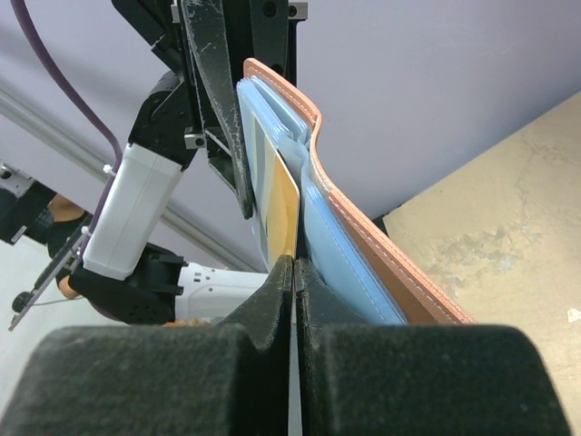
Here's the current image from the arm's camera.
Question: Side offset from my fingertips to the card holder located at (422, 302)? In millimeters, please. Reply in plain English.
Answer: The side offset from the fingertips to the card holder located at (422, 302) works out to 32 millimeters right.

